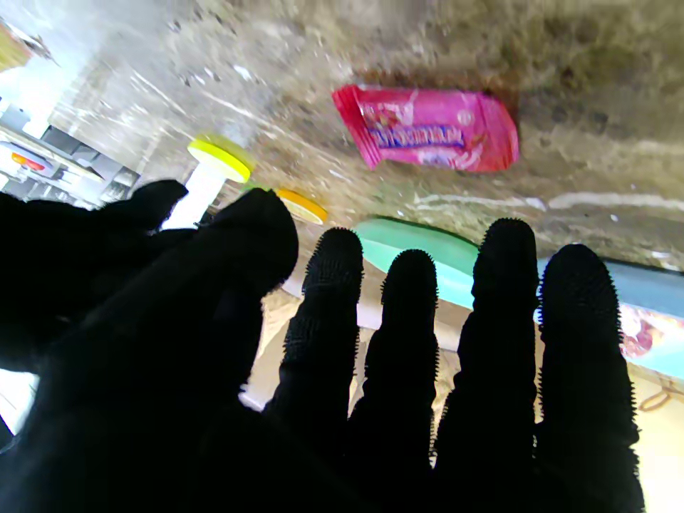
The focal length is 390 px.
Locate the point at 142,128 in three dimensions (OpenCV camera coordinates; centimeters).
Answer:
(-17.1, -10.9, 34.4)

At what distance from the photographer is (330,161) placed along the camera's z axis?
0.221m

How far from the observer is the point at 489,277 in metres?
0.107

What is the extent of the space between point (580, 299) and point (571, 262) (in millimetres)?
11

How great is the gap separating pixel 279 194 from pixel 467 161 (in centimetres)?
21.0

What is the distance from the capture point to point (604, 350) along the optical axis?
89mm

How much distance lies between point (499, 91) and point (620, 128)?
0.116 ft

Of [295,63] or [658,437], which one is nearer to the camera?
[295,63]

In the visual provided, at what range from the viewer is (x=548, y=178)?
14.3 cm

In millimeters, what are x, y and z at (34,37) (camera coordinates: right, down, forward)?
(-193, -137, 254)

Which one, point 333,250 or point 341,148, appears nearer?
point 333,250

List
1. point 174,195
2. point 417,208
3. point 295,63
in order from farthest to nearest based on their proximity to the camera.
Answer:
1. point 417,208
2. point 174,195
3. point 295,63

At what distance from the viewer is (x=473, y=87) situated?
118 millimetres

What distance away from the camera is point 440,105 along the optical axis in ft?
0.394

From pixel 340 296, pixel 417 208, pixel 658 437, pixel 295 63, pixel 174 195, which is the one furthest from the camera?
pixel 658 437

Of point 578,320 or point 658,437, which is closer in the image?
point 578,320

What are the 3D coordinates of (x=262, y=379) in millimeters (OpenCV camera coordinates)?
(-141, 220, 700)

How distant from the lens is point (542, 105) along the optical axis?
11.2 cm

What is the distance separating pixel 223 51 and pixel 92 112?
0.921 ft

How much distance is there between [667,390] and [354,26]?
1.749 ft

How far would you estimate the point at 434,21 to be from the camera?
0.336 ft

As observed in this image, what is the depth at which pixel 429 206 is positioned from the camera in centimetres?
21.8

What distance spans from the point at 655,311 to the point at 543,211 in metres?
0.063
